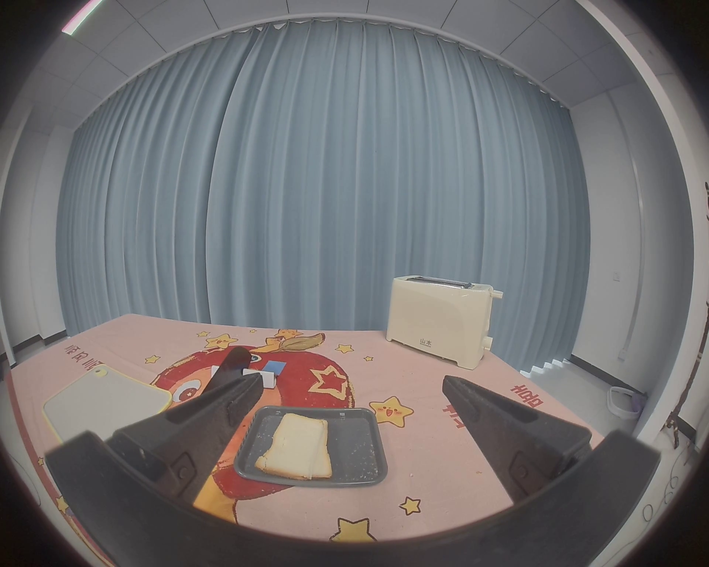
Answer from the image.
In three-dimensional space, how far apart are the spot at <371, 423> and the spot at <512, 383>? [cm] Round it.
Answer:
28 centimeters.
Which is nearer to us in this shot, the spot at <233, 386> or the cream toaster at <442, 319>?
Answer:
The spot at <233, 386>.
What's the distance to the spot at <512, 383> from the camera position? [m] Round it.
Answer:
0.27 meters.
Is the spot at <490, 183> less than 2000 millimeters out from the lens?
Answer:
Yep.
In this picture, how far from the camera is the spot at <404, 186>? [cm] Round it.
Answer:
94 centimeters.
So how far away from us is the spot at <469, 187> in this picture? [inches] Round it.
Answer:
38 inches.
